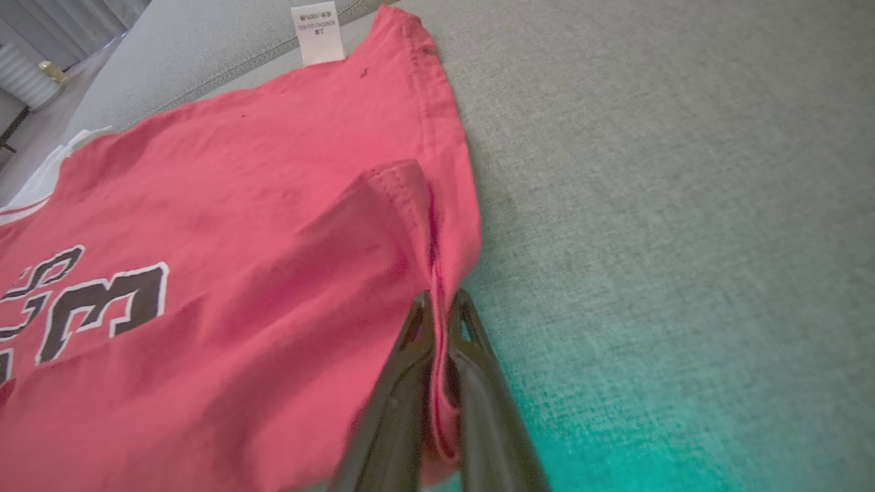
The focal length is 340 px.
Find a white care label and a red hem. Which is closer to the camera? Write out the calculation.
White care label: at (318, 32), depth ~ 19.6 cm
Red hem: at (437, 300), depth ~ 9.4 cm
Depths: 9.4 < 19.6
Closer to the camera: red hem
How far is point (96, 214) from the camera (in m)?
0.187
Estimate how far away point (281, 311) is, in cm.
11.2
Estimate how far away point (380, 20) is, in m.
0.191
